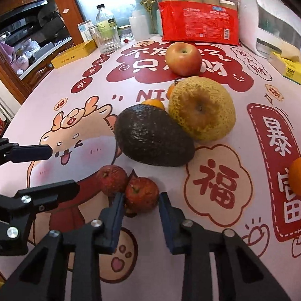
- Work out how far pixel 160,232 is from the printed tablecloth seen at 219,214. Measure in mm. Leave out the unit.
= 60
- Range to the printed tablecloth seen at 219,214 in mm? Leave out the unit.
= 115
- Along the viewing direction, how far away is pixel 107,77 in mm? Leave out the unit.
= 269
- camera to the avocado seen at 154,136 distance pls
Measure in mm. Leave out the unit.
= 118
